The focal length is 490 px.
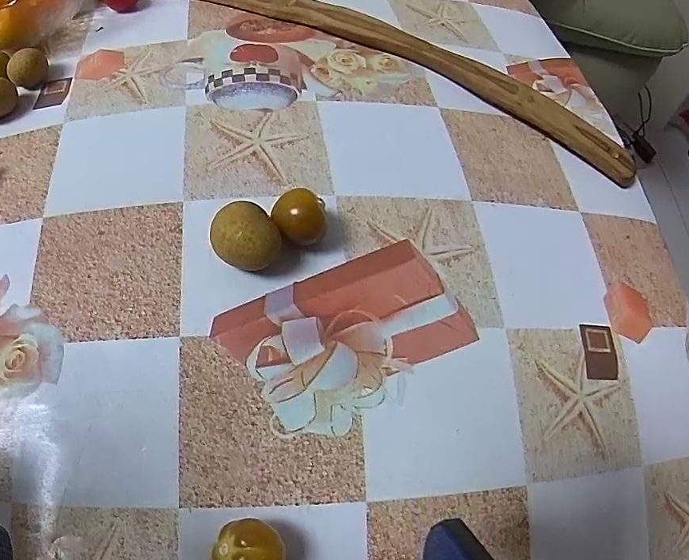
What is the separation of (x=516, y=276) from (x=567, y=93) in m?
0.16

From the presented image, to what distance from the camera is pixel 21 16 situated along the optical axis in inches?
8.53

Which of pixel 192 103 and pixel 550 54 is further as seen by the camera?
pixel 550 54

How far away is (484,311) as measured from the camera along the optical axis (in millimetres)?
201

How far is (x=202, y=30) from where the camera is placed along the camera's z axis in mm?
266

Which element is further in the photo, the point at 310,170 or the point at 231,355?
the point at 310,170

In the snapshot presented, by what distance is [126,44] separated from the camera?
0.840ft

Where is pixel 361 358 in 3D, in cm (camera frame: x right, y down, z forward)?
(0.6, 2.9, 18.3)

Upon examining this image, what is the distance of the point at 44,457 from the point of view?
14.5 centimetres

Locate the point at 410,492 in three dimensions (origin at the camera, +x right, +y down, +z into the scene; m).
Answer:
(0.026, 0.073, 0.163)

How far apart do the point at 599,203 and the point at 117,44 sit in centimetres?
28.8

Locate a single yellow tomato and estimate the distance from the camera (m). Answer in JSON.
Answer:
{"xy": [248, 553], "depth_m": 0.128}

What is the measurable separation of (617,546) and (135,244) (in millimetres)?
242

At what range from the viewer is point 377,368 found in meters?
0.18

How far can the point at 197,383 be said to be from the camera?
168 mm

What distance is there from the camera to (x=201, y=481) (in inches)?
6.00

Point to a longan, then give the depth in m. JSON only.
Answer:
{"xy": [246, 236], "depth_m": 0.175}

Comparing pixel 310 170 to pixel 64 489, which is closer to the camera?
pixel 64 489

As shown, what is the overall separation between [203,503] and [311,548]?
0.04m
